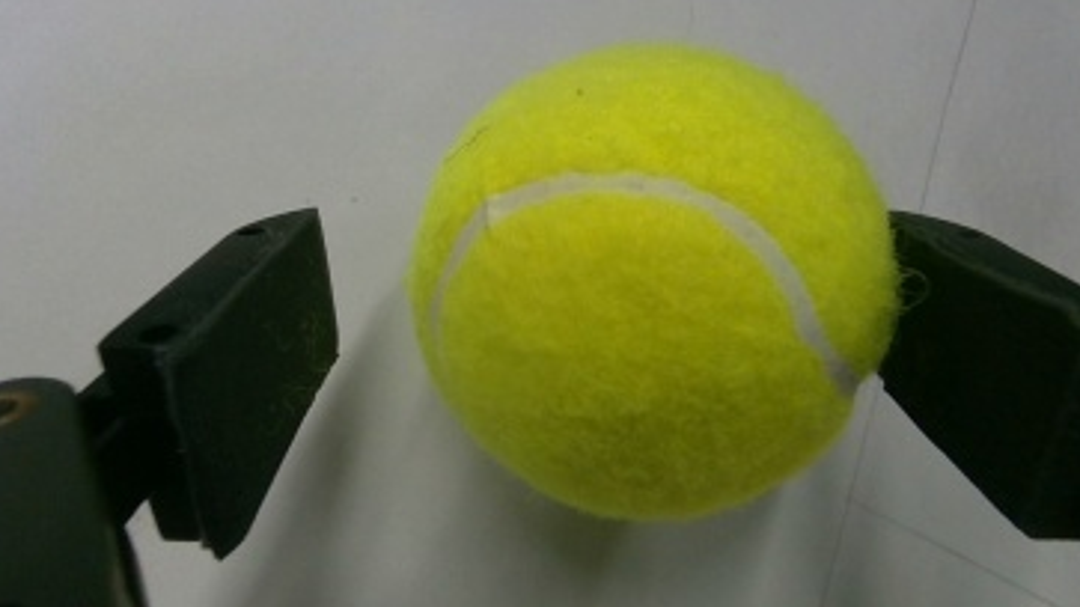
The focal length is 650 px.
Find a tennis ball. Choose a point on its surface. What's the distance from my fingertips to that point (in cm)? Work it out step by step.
Where the fingertips would meet: pixel (584, 273), depth ≈ 10.8 cm
Tennis ball: pixel (656, 275), depth ≈ 6.6 cm
Forward = object depth − fingertip depth = 6.6 − 10.8 = -4.2 cm
Right of the fingertips ≈ 0.5 cm
Down from the fingertips ≈ 0.2 cm
Straight-line distance = √(forward² + right² + down²) = √((-4.2)² + 0.5² + 0.2²) = 4.2 cm
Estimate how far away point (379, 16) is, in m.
0.15
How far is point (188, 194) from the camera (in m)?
0.13
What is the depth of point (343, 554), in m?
0.10
